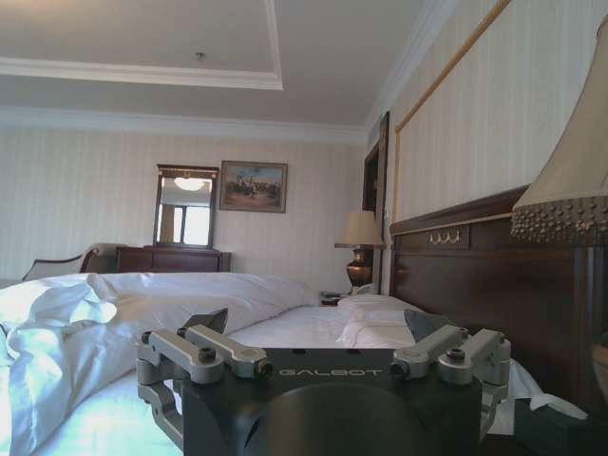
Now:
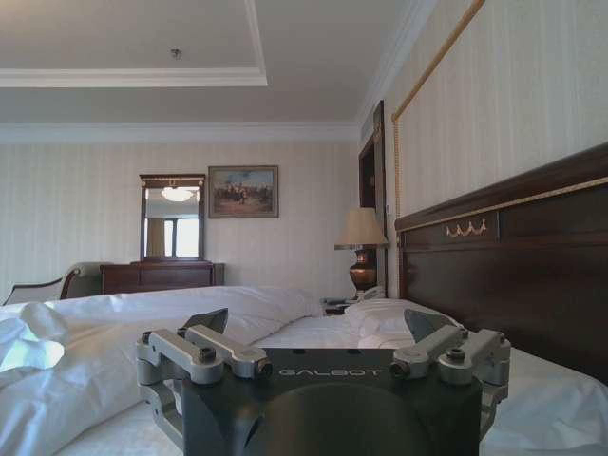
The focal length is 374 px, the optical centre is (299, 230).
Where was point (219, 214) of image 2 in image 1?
[229, 206]
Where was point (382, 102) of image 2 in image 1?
[388, 112]
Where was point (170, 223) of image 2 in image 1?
[180, 210]
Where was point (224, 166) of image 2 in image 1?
[237, 161]
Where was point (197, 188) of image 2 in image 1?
[210, 180]
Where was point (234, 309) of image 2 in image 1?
[240, 292]
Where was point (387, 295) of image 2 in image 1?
[379, 292]
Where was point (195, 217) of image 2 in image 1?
[205, 206]
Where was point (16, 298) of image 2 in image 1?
[37, 272]
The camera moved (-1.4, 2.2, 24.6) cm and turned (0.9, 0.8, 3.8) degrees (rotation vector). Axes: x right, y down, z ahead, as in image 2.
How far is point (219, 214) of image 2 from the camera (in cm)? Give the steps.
In image 1: (229, 206)
Lens distortion: small
Corrected for the turn = (229, 206) rotated by (-0.9, -0.8, -3.8) degrees = (222, 217)
Disparity in x = 222 − 219 = 3 px, too small to triangulate
Depth by eye ≈ 416.9 cm
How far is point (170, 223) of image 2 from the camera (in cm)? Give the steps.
In image 1: (180, 210)
Lens distortion: small
Corrected for the turn = (180, 210) rotated by (-0.9, -0.8, -3.8) degrees = (173, 224)
Disparity in x = 173 − 170 = 3 px, too small to triangulate
Depth by eye ≈ 413.1 cm
